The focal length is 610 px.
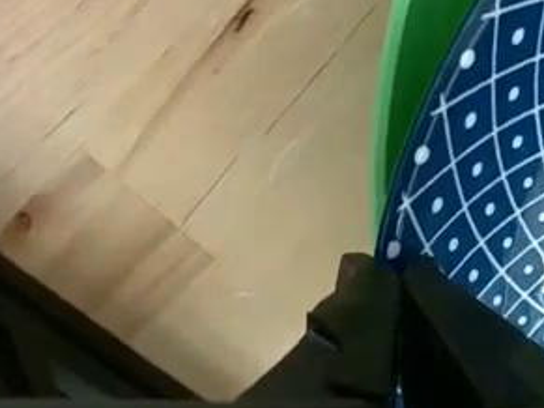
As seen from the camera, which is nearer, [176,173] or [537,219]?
[537,219]

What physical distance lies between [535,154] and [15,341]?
4.51 inches

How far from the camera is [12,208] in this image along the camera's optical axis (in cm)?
15.0

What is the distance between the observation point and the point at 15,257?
0.510 ft

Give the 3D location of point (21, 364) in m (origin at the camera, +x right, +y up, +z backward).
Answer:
(-0.053, -0.034, -0.134)

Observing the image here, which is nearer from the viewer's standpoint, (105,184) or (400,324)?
(400,324)

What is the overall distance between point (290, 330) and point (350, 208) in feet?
0.13

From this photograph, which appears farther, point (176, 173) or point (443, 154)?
point (176, 173)

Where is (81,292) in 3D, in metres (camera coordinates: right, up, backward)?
(-0.048, -0.023, -0.160)

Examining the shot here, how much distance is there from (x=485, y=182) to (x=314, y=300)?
0.07 m

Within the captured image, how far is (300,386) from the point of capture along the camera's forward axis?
62 millimetres

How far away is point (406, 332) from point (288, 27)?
7.8 centimetres

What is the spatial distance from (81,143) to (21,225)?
0.03m

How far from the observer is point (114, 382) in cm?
15.3

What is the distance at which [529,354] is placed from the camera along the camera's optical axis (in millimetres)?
67

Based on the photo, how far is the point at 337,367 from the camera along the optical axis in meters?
0.07

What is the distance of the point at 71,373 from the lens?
5.70 inches

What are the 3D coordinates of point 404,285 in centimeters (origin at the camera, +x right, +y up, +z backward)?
(2.0, -1.2, -9.0)

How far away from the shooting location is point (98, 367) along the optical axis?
0.15 m

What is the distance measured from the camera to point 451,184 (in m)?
0.10

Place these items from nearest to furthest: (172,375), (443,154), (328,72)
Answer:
(443,154)
(328,72)
(172,375)

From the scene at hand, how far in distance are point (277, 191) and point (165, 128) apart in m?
0.03

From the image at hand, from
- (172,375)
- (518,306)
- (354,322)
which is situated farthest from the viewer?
(172,375)
